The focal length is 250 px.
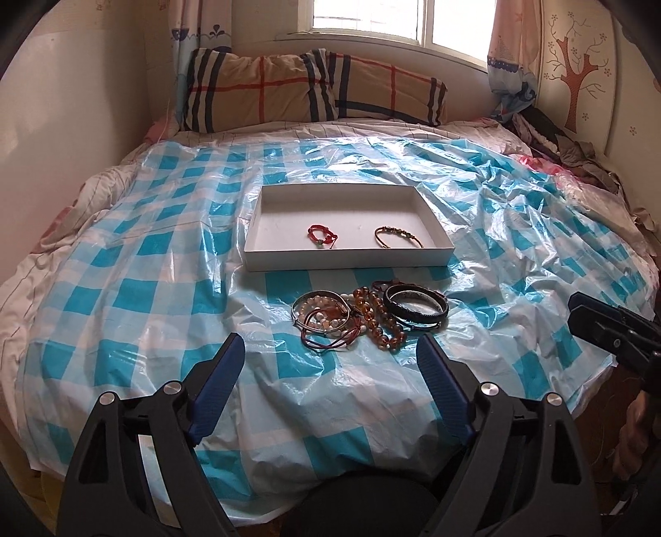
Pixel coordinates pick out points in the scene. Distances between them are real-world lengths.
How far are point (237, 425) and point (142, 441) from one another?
0.325 feet

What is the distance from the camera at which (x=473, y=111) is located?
1048mm

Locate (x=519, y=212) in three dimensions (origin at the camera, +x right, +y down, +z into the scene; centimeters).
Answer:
(43.0, -12.8, 44.6)

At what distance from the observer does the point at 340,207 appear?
1.452 ft

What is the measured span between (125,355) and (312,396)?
0.197m

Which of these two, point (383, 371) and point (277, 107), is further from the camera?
point (277, 107)

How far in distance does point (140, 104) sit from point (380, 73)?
43.69 inches

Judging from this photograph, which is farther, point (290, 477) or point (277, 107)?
point (277, 107)

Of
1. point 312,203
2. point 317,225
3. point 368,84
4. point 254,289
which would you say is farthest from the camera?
point 368,84

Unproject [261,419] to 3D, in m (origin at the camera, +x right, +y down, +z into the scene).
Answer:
(-0.054, 0.122, 0.175)

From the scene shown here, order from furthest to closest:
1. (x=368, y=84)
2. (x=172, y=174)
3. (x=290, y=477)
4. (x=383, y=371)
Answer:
(x=368, y=84), (x=172, y=174), (x=383, y=371), (x=290, y=477)

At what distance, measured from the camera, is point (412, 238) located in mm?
390

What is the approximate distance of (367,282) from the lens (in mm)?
319

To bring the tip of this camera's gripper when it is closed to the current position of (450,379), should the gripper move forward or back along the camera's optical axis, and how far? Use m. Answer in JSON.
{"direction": "back", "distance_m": 0.052}

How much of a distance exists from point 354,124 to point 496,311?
0.854m

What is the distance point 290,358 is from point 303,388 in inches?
1.29

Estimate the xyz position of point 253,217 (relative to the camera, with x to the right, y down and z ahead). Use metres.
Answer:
(-0.113, -0.078, 0.365)

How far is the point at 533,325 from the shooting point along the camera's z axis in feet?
0.768

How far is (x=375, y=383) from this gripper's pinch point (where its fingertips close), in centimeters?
9.1

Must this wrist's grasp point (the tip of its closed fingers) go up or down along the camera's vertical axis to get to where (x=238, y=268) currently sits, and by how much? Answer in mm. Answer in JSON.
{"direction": "up", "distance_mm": 35}

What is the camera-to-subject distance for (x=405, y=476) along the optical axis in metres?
0.152

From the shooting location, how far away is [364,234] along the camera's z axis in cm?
39.4

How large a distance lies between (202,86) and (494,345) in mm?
1156

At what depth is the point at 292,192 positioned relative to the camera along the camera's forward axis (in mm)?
441

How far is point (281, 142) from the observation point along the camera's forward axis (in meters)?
0.759

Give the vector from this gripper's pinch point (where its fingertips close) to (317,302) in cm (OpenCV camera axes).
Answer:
(-1.3, 0.3, 15.7)

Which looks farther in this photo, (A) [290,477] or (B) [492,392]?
(A) [290,477]
